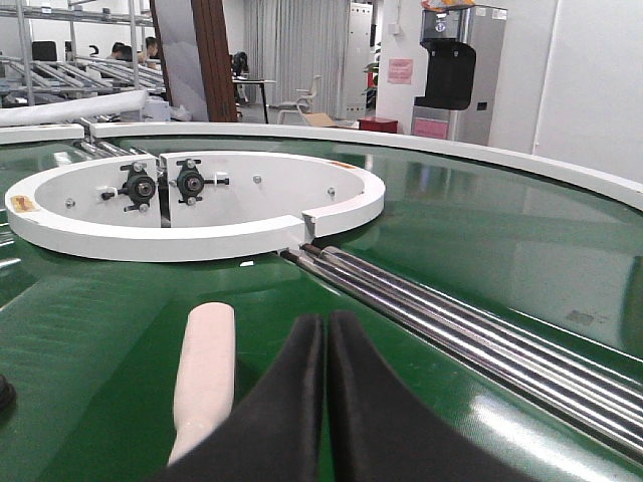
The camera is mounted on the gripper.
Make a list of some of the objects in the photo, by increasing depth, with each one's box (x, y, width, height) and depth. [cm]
1. beige oblong object: [168, 302, 67, 162], 30.9 cm
2. black round object: [0, 375, 16, 37], 37.6 cm
3. metal rail: [285, 246, 358, 215], 40.2 cm
4. black metal valve: [102, 162, 55, 50], 104.0 cm
5. black round object: [126, 174, 30, 31], 104.4 cm
6. black metal valve: [176, 159, 34, 46], 112.3 cm
7. black round object: [177, 170, 28, 27], 112.4 cm
8. white rolled sheet: [0, 90, 149, 37], 189.7 cm

